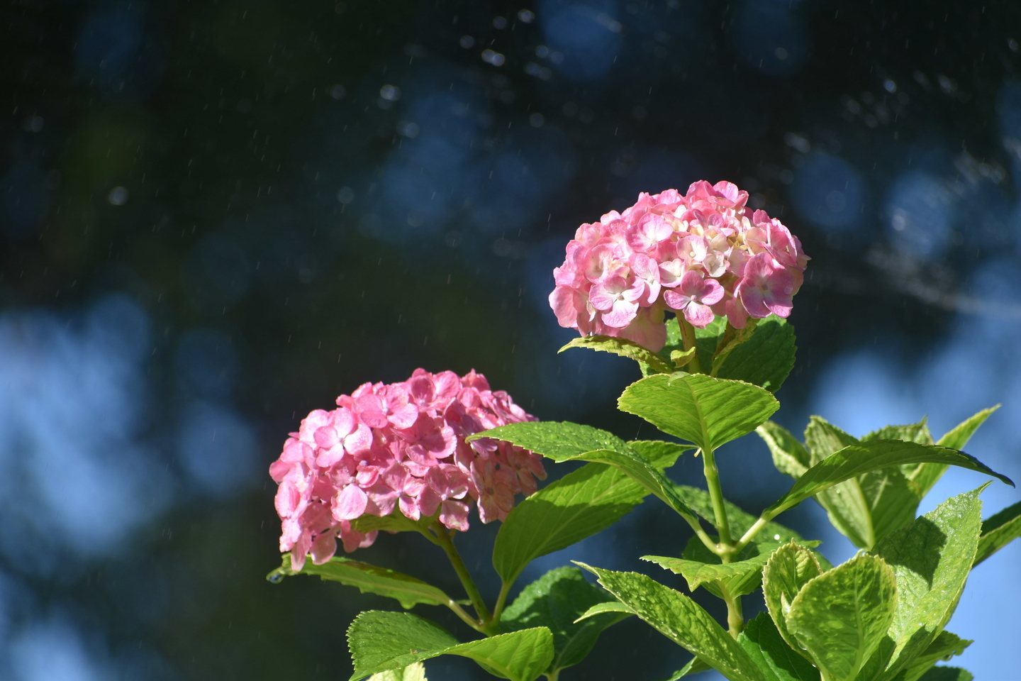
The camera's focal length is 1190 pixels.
Operator: What's the camera depth reading for the green stem at (464, 578), in cm?
Robot: around 71.7 centimetres
Operator: What's the distance from my viewpoint to the hydrangea floret at (398, 460), in cm?
Robot: around 67.3 centimetres
Operator: What's the camera's distance to the surface at (707, 296), in cm?
Robot: around 60.8 centimetres
Operator: What's the z-distance of the green leaf at (872, 460) from the camera, in cm?
Robot: around 58.8 centimetres
Operator: The surface at (951, 522) is it farther from camera than the surface at (374, 405)? Yes or no?
Robot: no
Operator: Guess how far the surface at (773, 299) is from the lens. [cm]
Robot: around 61.9 centimetres
